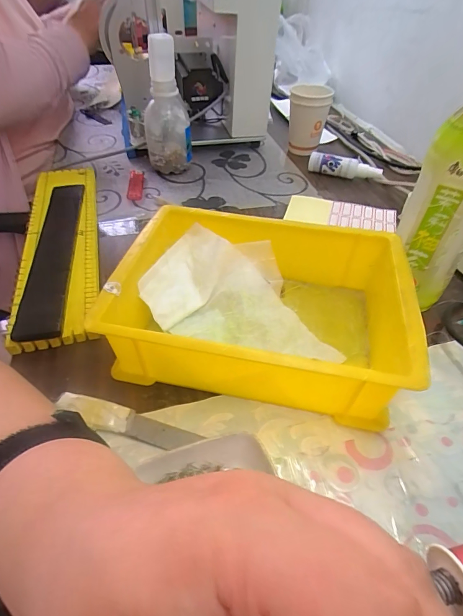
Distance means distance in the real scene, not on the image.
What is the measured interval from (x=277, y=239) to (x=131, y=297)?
15.8 centimetres

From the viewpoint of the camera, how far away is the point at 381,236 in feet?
1.114

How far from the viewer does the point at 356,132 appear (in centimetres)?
69.4

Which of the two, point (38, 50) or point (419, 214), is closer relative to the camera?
point (419, 214)

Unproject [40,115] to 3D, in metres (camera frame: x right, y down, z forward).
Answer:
(-0.307, -0.310, 0.571)

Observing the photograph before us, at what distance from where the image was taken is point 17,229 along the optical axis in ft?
1.903

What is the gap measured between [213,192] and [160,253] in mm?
233

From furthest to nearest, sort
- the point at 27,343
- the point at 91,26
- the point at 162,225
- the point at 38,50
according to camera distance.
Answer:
the point at 91,26, the point at 38,50, the point at 162,225, the point at 27,343

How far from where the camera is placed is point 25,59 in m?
0.520

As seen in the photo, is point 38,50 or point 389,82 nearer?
point 38,50

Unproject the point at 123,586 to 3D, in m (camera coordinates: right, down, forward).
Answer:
(-0.024, 0.063, 0.080)

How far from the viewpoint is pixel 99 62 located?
3.291 feet

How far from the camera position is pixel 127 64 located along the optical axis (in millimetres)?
626

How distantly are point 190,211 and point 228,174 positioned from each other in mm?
247

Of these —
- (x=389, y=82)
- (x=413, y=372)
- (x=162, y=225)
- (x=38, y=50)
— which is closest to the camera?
(x=413, y=372)

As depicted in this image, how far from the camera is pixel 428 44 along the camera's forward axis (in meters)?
0.563

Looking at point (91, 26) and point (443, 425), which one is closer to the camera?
point (443, 425)

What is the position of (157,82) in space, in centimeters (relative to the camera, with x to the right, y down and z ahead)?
(-10.4, -31.9, 50.1)

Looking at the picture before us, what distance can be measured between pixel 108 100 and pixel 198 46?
0.885 feet

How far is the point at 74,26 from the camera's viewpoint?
58.7 centimetres

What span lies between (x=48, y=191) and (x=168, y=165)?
0.179 meters

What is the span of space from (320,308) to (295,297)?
0.028m

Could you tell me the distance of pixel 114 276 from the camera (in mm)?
294
